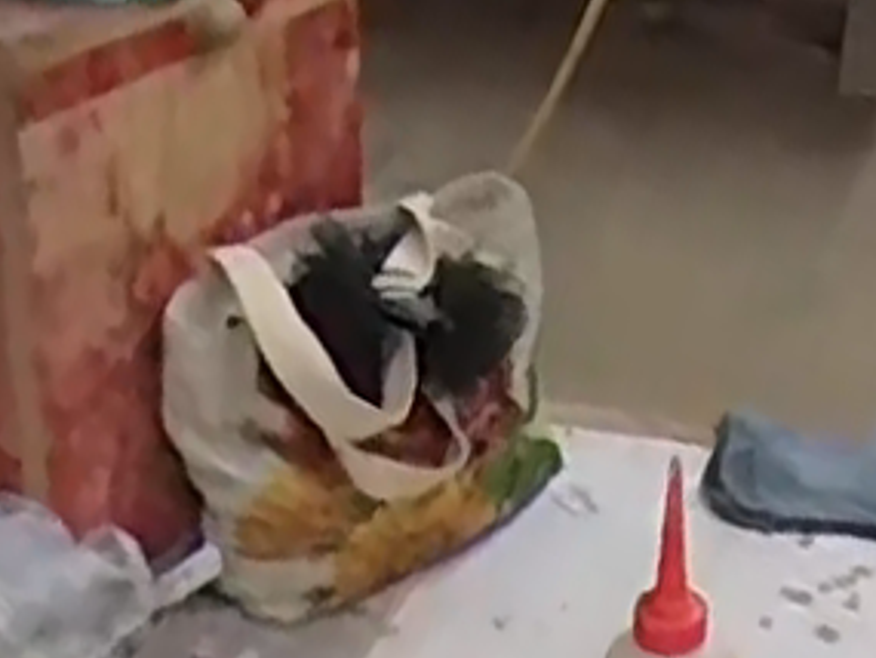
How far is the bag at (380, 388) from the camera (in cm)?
94.7
